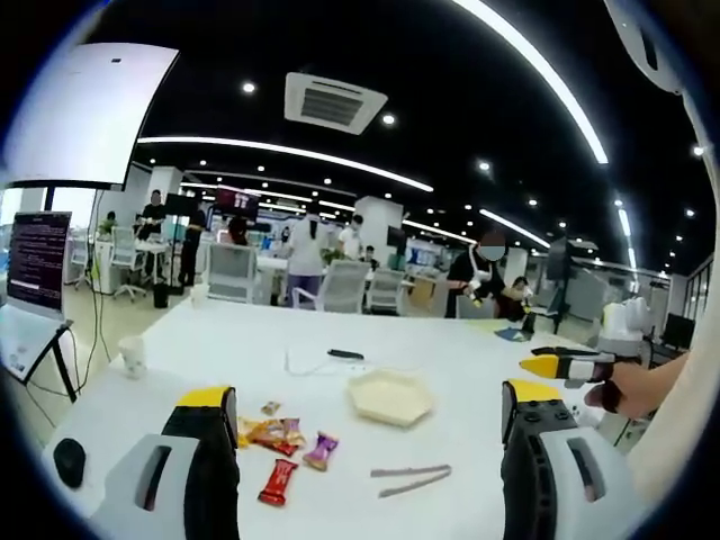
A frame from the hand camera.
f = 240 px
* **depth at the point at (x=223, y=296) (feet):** 6
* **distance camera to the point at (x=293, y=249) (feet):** 8
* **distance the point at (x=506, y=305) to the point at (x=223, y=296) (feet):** 8
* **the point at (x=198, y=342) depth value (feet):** 2
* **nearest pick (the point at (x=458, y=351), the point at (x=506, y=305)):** point at (x=458, y=351)
